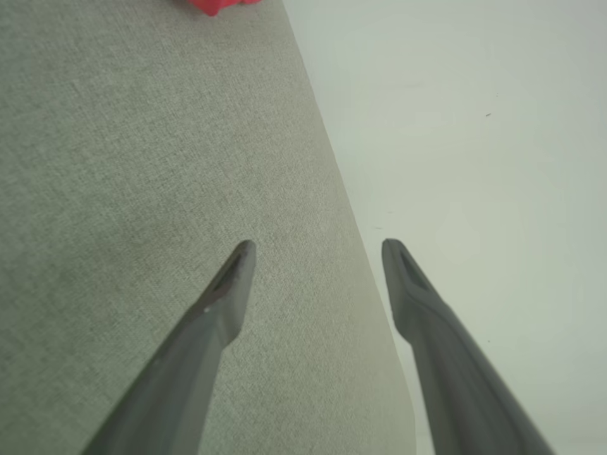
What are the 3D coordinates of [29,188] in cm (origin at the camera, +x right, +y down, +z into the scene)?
(-10.1, -1.5, 11.4)

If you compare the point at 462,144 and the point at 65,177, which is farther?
the point at 462,144

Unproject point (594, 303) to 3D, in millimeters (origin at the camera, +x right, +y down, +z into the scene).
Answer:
(643, 167, 627)

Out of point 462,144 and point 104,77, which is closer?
point 104,77

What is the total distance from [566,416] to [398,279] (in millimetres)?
1141

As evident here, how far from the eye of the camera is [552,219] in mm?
578

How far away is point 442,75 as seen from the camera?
1.724ft

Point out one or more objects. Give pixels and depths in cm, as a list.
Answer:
- pale wall (542,189): 56.0 cm

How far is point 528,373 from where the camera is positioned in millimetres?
763

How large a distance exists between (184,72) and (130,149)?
0.07m

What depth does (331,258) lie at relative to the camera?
32.2 cm

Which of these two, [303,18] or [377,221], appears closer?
[303,18]

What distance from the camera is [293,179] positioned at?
28.1 centimetres

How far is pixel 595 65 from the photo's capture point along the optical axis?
17.92 inches

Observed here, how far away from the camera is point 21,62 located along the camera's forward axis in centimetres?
11.6

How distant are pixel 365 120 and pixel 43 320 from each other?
0.58 metres

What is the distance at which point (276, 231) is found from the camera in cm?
24.0

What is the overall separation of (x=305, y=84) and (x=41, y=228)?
1.061 ft
